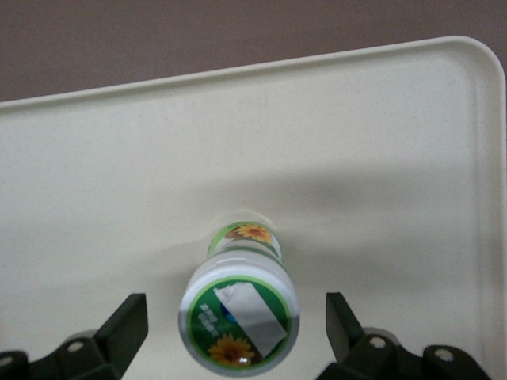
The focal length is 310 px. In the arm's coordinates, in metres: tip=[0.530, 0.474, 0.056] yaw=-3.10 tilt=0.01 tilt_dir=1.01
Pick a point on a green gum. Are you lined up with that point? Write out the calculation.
Green gum: pixel (240, 317)
Spot straight below the gripper: (238, 295)
Offset right in the picture ≈ 0.003 m
Offset up in the picture ≈ 0.002 m
Picture right, in the arm's axes = (cos(yaw), sin(yaw)) = (cos(-3.10), sin(-3.10)) = (-0.999, -0.042)
Picture up, in the arm's axes = (-sin(yaw), cos(yaw)) = (0.042, -0.999)
Move = offset right * picture right + offset up * picture up = 0.003 * (-0.999, -0.042) + 0.002 * (0.042, -0.999) = (-0.003, -0.002) m
Target = tip + move = (0.530, 0.474) + (-0.003, -0.002) = (0.527, 0.472) m
Length of the move = sqrt((-0.003)^2 + (-0.002)^2) = 0.004 m
Lined up (within 0.02 m)? 0.004 < 0.02, so yes
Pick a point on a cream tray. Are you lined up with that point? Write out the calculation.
Cream tray: pixel (379, 159)
Spot straight below the gripper: (238, 295)
Offset right in the picture ≈ 0.095 m
Offset up in the picture ≈ 0.065 m
Picture right, in the arm's axes = (cos(yaw), sin(yaw)) = (cos(-3.10), sin(-3.10)) = (-0.999, -0.042)
Picture up, in the arm's axes = (-sin(yaw), cos(yaw)) = (0.042, -0.999)
Move = offset right * picture right + offset up * picture up = 0.095 * (-0.999, -0.042) + 0.065 * (0.042, -0.999) = (-0.092, -0.069) m
Target = tip + move = (0.530, 0.474) + (-0.092, -0.069) = (0.438, 0.405) m
Length of the move = sqrt((-0.092)^2 + (-0.069)^2) = 0.115 m
Lined up (within 0.02 m)? 0.115 >= 0.02, so no
